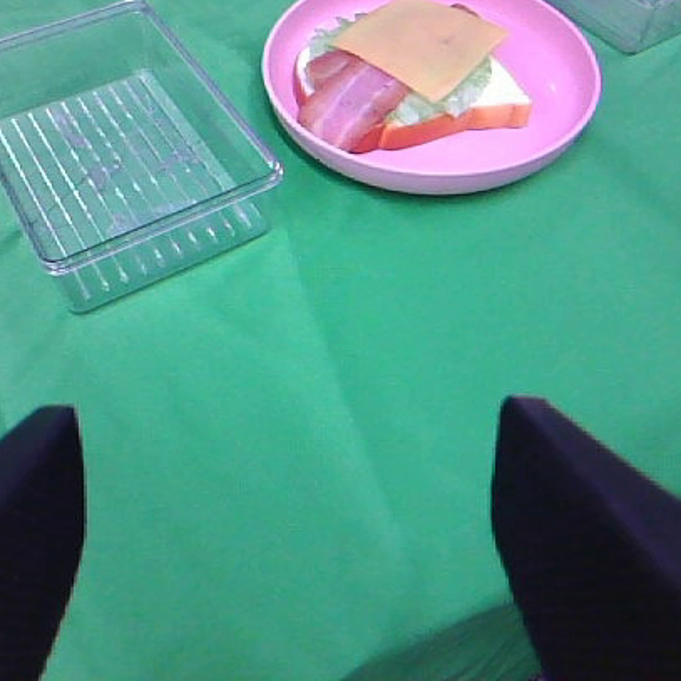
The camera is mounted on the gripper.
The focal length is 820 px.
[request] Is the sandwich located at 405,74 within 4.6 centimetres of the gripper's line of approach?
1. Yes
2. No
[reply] 2
